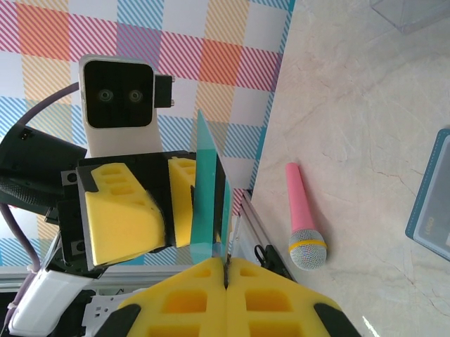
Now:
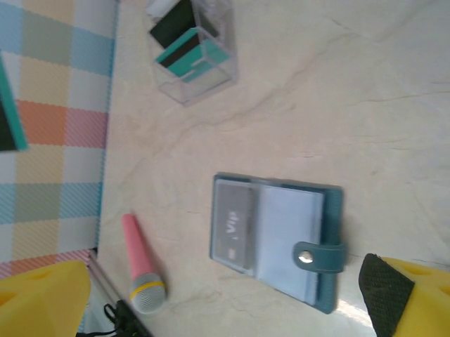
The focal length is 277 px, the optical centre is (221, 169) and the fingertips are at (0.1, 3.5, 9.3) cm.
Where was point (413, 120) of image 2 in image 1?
out of view
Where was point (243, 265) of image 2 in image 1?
out of view
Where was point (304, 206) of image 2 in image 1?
out of view
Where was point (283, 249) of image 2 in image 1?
out of view
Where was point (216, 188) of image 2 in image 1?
[441, 148]
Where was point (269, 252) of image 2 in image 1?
out of view
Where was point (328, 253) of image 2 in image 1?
out of view
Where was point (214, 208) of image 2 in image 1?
[428, 175]
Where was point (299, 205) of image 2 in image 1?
out of view
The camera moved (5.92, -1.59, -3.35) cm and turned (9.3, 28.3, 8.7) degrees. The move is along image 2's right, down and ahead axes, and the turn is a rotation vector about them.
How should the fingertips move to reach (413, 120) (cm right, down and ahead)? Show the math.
Match in image 1: out of view, so can't triangulate
Depth by eye ≈ 18.8 cm
Right of the camera ≈ 13.2 cm
Down from the camera ≈ -3.4 cm
From the fingertips = (right, down, depth) − fingertips = (13.2, -3.4, 18.8) − (0.1, 3.5, 9.3) = (13.1, -6.9, 9.5) cm
Would the fingertips close on that exact spot? no
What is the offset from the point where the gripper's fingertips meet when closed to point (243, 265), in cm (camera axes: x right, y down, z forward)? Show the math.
Match in image 1: out of view, so can't triangulate
Depth by eye ≈ 29.1 cm
Right of the camera = (x − centre x) × depth ÷ focal length = (243 − 221) × 29.1 ÷ 277 = 2.3 cm
Down from the camera = (y − centre y) × depth ÷ focal length = (265 − 169) × 29.1 ÷ 277 = 10.1 cm
From the fingertips = (right, down, depth) − fingertips = (2.3, 10.1, 29.1) − (0.1, 3.5, 9.3) = (2.2, 6.6, 19.8) cm
Would the fingertips close on that exact spot? no
